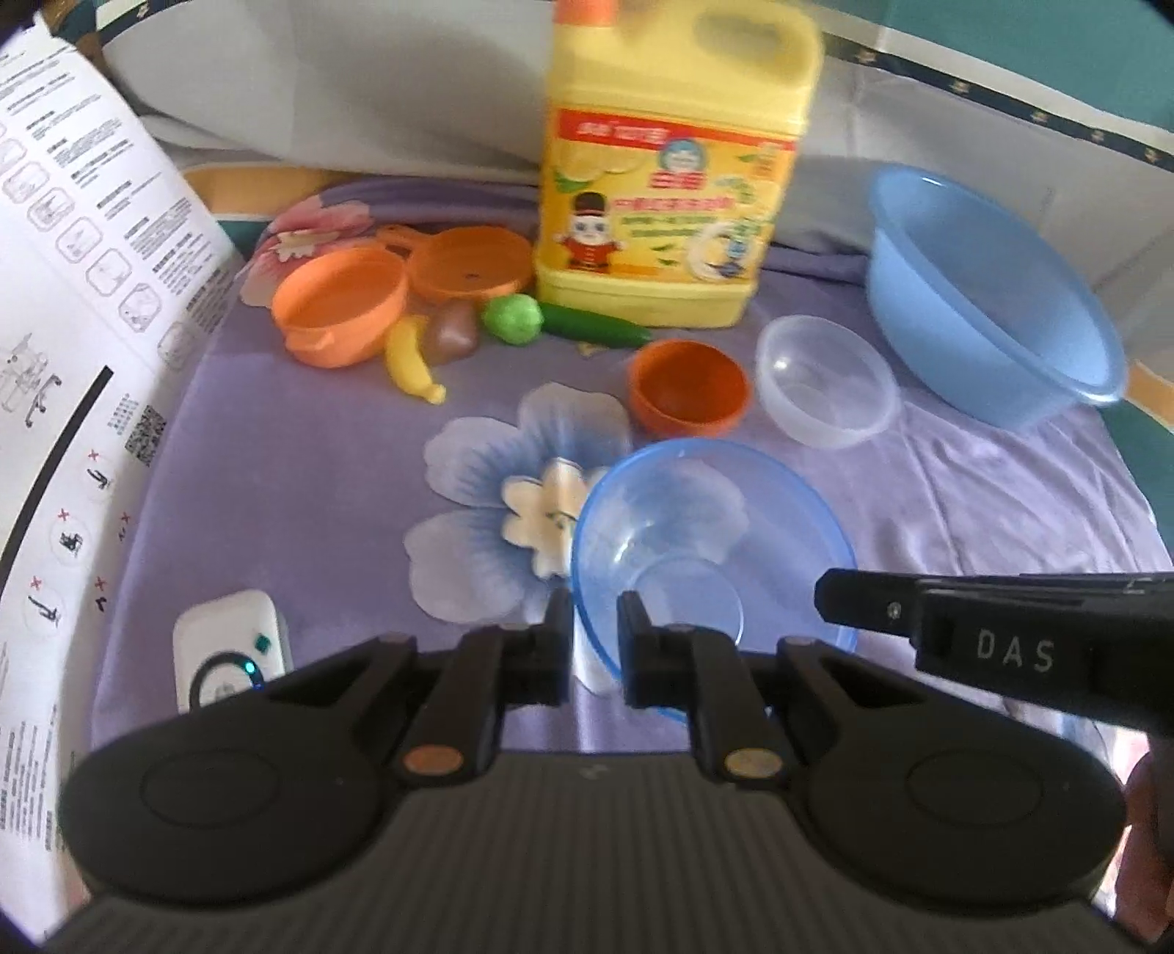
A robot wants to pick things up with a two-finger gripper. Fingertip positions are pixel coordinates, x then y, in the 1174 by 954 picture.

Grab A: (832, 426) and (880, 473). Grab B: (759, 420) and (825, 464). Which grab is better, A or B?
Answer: A

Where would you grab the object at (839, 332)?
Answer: [[828, 409], [890, 477]]

